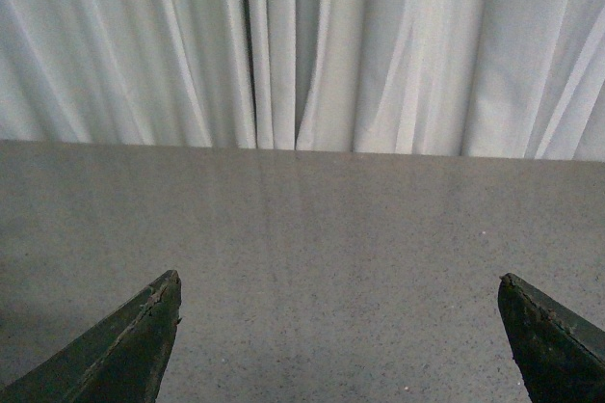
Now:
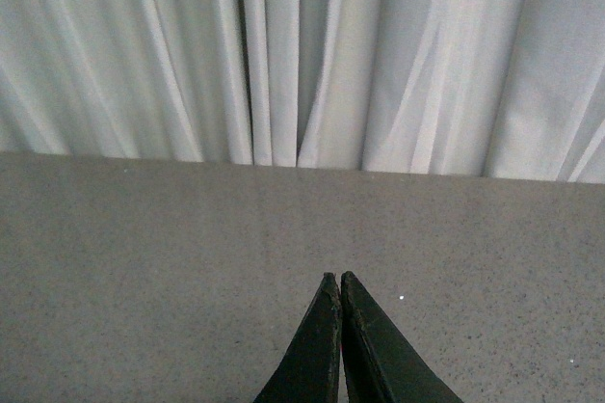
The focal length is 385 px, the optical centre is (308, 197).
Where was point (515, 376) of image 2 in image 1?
[472, 297]
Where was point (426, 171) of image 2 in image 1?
[409, 151]
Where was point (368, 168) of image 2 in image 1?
[358, 149]
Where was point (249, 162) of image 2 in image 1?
[253, 146]
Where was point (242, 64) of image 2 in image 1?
[247, 57]
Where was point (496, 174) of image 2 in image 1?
[471, 153]
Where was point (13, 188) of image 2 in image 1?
[45, 168]
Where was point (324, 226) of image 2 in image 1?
[318, 194]
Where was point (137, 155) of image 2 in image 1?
[153, 142]
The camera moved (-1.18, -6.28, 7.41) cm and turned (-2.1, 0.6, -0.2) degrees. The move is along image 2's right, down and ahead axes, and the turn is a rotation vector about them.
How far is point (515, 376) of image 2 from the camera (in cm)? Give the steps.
In image 1: (472, 297)
Lens distortion: small
Without the rotation = (472, 297) rotated by (2.1, -0.6, 0.2) degrees = (466, 282)
Shift in y = 282 - 376 = -94 px
Pixels from centre = 282 - 197 = 85 px
Depth = (focal length * move down - pixels from centre * move ahead) / shift = (385 * (-6.28) - 85 * 7.41) / (-94) = (-2417.8 - 629.85) / (-94) = -3047.65 / (-94) = 32.4 cm
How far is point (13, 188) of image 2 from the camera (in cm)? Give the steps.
In image 1: (45, 168)
Lens distortion: small
Without the rotation = (45, 168) rotated by (2.1, -0.6, 0.2) degrees = (38, 153)
Shift in y = 153 - 188 = -35 px
Pixels from centre = 153 - 197 = -44 px
Depth = (focal length * move down - pixels from centre * move ahead) / shift = (385 * (-6.28) - (-44) * 7.41) / (-35) = (-2417.8 - (-326.04)) / (-35) = -2091.76 / (-35) = 59.8 cm
